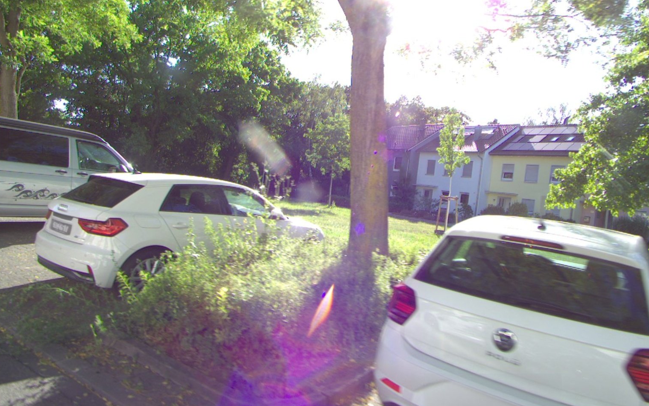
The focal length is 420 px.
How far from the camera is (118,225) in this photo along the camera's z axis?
458cm

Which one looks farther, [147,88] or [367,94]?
[147,88]

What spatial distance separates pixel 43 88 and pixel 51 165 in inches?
905

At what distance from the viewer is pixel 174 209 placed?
16.9ft

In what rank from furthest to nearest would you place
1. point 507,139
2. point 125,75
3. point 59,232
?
point 507,139, point 125,75, point 59,232

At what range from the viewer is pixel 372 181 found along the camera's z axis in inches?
206

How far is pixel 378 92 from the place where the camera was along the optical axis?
5158 mm

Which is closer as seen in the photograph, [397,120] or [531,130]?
[531,130]

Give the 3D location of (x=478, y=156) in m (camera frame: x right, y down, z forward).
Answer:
(13.48, -3.88, 35.72)

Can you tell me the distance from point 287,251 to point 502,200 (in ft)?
114

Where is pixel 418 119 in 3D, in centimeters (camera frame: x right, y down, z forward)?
(1226, -1038, 5373)

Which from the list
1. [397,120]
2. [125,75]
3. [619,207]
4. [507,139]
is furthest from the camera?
[397,120]

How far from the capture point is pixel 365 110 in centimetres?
514

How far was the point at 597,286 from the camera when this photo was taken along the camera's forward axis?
7.42 feet

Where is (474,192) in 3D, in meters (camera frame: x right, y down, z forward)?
(13.25, -0.87, 36.16)

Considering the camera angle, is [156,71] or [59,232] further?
[156,71]

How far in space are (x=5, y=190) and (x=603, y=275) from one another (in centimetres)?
929

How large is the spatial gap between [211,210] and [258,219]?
2.86 ft

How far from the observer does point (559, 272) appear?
2310 millimetres

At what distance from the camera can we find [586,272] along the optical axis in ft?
7.31

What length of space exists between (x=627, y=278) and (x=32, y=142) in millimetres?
9598

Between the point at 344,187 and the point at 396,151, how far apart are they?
827 centimetres

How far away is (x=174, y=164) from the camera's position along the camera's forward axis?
143 feet
